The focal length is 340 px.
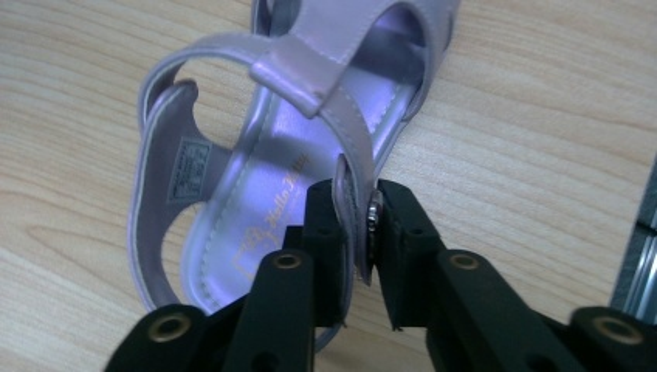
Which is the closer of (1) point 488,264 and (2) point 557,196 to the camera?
(1) point 488,264

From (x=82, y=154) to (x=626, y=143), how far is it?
0.720 feet

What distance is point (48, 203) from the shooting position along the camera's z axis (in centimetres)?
13.5

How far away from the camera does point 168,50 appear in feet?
0.454

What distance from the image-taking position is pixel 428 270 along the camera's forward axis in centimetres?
7.3

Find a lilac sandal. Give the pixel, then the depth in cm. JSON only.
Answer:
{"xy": [271, 172], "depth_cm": 13.2}

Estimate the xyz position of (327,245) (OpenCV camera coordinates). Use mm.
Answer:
(0, 13, 74)

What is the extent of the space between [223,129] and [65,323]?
0.098m

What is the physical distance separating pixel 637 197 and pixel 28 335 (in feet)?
0.806

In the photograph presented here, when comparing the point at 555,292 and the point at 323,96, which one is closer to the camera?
the point at 323,96

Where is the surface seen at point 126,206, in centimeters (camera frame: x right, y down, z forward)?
(-8.1, 0.9, 13.4)

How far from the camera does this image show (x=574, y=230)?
0.132 metres

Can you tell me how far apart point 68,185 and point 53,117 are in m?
0.029

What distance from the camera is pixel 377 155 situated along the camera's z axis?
13.0 cm

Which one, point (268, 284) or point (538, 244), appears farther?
point (538, 244)

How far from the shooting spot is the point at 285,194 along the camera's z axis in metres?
0.125

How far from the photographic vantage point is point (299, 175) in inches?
4.93

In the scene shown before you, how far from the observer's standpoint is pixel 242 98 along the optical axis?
137 mm
